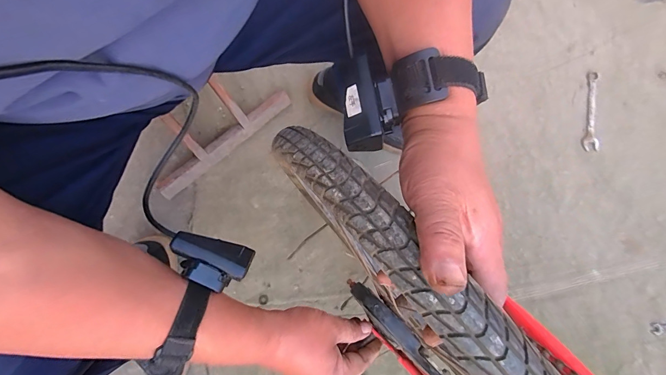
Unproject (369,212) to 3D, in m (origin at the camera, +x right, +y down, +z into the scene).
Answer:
(0.022, 0.015, 0.214)

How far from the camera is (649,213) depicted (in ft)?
2.328

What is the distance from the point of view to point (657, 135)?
0.747m

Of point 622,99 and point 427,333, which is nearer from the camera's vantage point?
point 427,333

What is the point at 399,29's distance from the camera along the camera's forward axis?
25.1cm

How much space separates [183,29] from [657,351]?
952 mm

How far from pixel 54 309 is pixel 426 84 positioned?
0.281 meters

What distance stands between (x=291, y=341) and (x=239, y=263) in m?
0.088

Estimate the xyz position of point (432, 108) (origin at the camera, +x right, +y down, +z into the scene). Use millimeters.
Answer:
(67, -53, 236)

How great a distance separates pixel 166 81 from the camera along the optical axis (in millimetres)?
268

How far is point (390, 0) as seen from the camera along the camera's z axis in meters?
0.248

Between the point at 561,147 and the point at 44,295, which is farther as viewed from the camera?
the point at 561,147

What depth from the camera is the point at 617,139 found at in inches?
29.41

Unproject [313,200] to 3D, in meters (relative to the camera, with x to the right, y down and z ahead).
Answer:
(-0.030, 0.021, 0.548)

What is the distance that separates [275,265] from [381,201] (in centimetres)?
54.3

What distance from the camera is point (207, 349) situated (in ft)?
0.961

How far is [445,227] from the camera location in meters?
0.183

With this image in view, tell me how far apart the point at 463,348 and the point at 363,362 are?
0.732 feet

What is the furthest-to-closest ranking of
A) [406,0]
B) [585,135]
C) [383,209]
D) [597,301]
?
[585,135] > [597,301] > [406,0] > [383,209]

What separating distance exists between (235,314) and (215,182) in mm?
485

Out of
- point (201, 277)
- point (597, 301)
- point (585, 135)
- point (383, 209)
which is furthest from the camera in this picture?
point (585, 135)

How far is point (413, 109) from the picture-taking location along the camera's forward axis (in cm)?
24.3

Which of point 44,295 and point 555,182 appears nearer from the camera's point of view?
point 44,295
